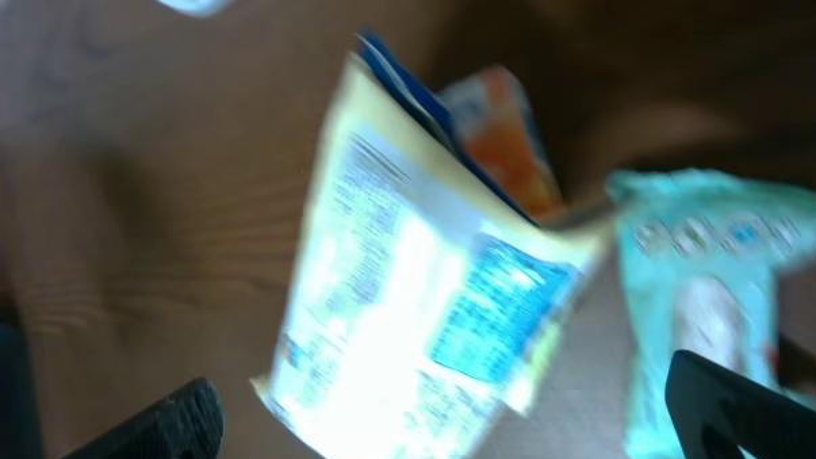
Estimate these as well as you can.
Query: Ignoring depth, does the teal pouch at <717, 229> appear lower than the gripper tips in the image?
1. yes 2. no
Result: 2. no
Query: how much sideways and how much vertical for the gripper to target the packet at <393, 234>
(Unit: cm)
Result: left: 1.4 centimeters and up: 0.4 centimeters
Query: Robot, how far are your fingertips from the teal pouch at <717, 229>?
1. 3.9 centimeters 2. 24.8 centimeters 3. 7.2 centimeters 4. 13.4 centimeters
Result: 4. 13.4 centimeters
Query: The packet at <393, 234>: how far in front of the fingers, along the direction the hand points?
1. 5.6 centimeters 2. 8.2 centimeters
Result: 2. 8.2 centimeters
